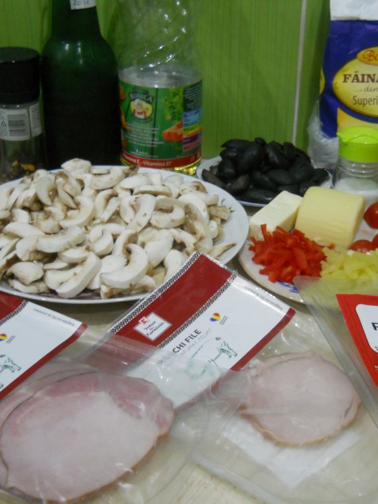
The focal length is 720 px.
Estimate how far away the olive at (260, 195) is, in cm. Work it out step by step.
Opposite edges: (243, 193), (274, 197)
True span ≈ 2.9 cm
Span in the image = sqrt((274 - 243)^2 + (197 - 193)^2) = 31 px
Depth = focal length * true span / span in the image = 720 * 2.9 / 31 = 67.4 cm
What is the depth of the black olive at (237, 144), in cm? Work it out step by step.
Opposite edges: (222, 143), (248, 143)
True span ≈ 2.5 cm
Span in the image = 248 - 222 = 26 px
Depth = focal length * true span / span in the image = 720 * 2.5 / 26 = 69.2 cm
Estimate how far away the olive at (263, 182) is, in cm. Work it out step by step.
Opposite edges: (251, 176), (278, 187)
True span ≈ 2.5 cm
Span in the image = sqrt((278 - 251)^2 + (187 - 176)^2) = 29 px
Depth = focal length * true span / span in the image = 720 * 2.5 / 29 = 62.1 cm
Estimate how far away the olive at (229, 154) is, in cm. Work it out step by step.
Opposite edges: (220, 153), (238, 154)
True span ≈ 1.6 cm
Span in the image = sqrt((238 - 220)^2 + (154 - 153)^2) = 18 px
Depth = focal length * true span / span in the image = 720 * 1.6 / 18 = 64.0 cm
